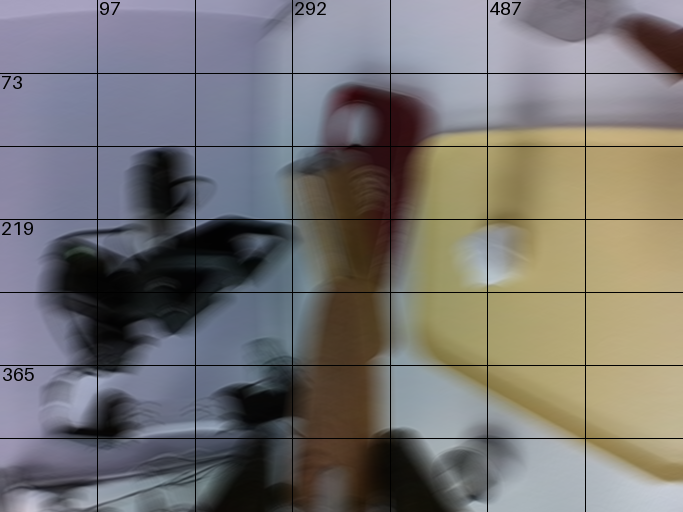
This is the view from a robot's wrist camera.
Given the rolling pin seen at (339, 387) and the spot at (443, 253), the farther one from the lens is the spot at (443, 253).
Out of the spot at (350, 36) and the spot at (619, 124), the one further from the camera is the spot at (350, 36).
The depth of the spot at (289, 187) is 0.679 m.
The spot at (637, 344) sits 0.190 m from the camera.
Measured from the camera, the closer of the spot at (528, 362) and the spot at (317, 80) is the spot at (528, 362).
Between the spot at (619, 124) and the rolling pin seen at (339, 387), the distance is 0.239 m.
